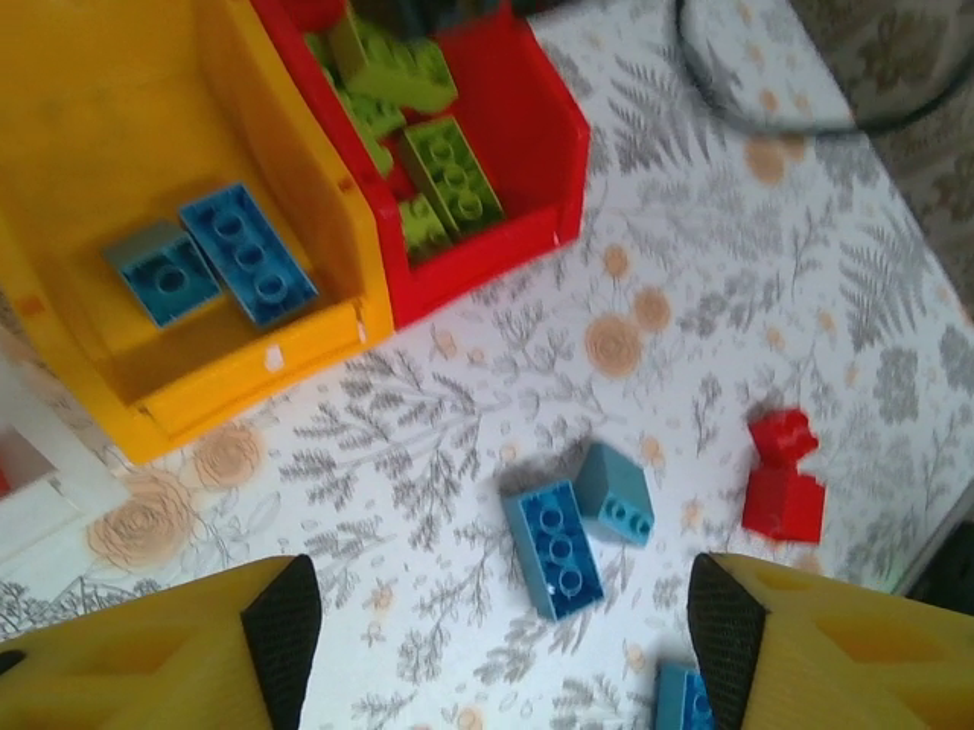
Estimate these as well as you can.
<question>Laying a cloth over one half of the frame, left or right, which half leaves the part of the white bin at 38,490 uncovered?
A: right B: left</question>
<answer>A: right</answer>
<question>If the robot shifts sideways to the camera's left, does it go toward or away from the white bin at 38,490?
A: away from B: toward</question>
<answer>B: toward</answer>
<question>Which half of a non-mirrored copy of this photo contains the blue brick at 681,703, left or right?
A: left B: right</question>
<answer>B: right</answer>
